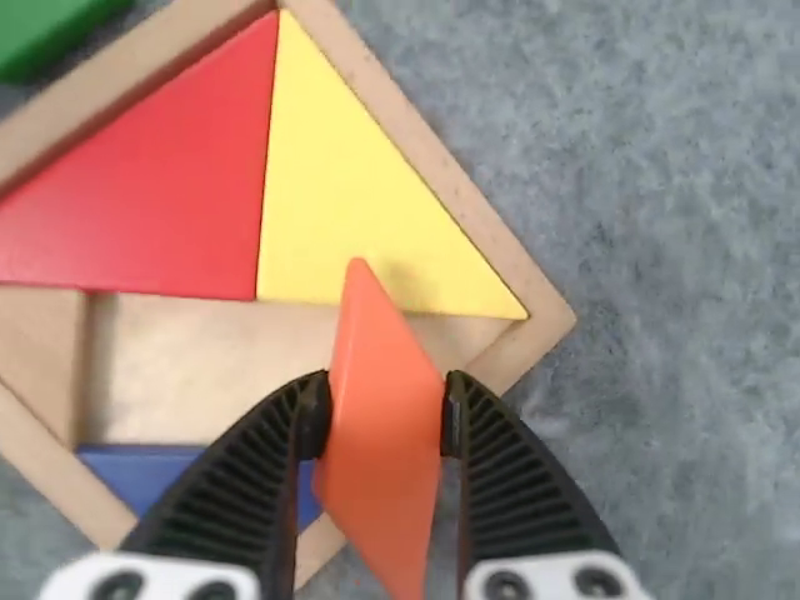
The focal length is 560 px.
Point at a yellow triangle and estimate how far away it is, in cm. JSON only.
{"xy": [344, 213], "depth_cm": 13.7}
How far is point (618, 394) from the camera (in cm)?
16.1
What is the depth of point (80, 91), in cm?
12.3
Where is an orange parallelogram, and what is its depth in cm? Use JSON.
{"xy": [375, 376], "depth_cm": 12.0}
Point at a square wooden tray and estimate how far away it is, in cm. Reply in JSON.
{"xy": [525, 330], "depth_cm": 14.6}
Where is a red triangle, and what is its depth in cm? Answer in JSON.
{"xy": [161, 213], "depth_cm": 12.7}
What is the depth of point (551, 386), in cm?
15.7
